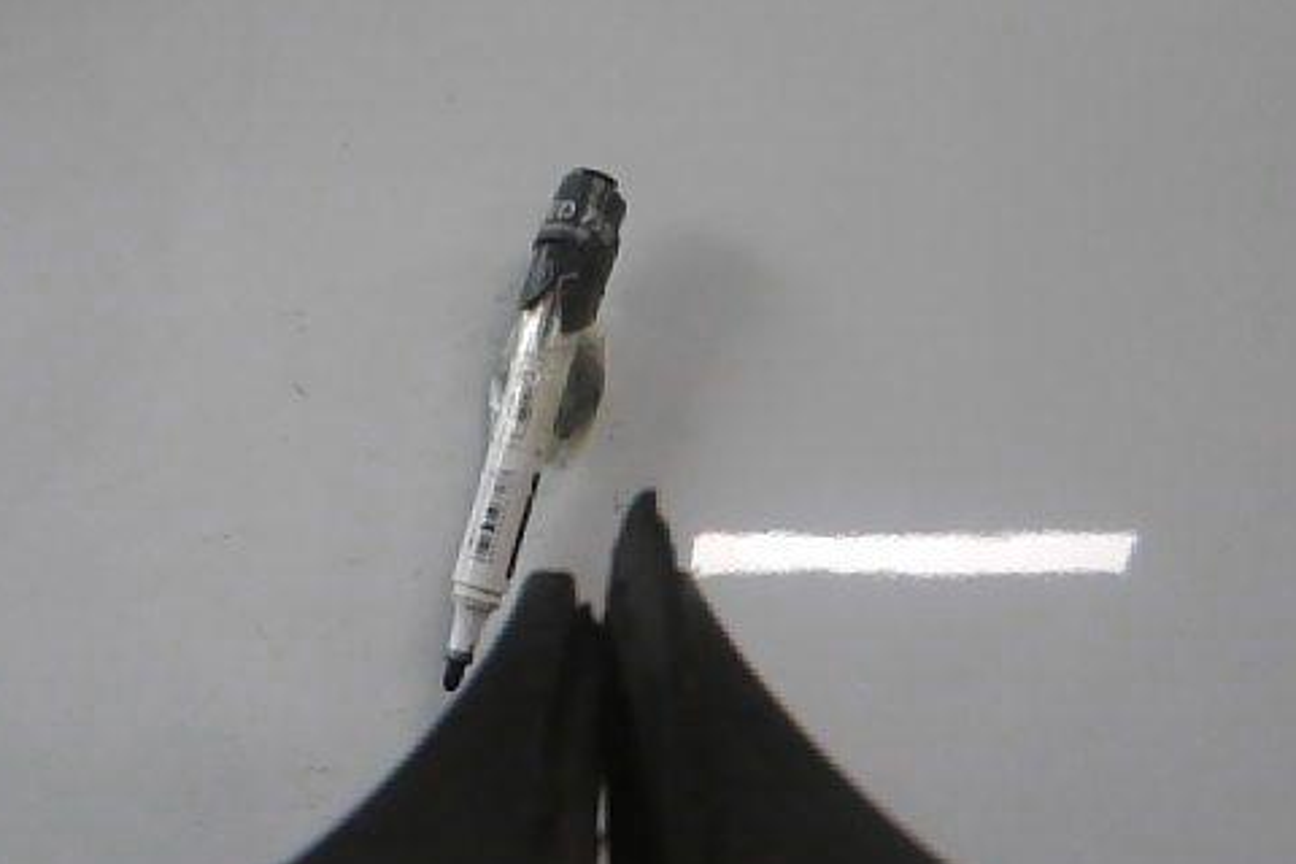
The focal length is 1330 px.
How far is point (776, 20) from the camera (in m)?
0.390
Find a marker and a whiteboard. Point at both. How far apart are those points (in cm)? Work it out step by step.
Marker: pixel (527, 438), depth ≈ 34.1 cm
Whiteboard: pixel (103, 263), depth ≈ 37.4 cm
Offset in the image plane ≈ 13.0 cm
Depth offset = 37.4 - 34.1 = 3.3 cm
Distance = √(offset in the image plane² + depth offset²) = √(13.0² + 3.3²) = 13.4 cm
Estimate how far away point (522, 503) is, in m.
0.339
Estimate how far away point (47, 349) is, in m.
0.369
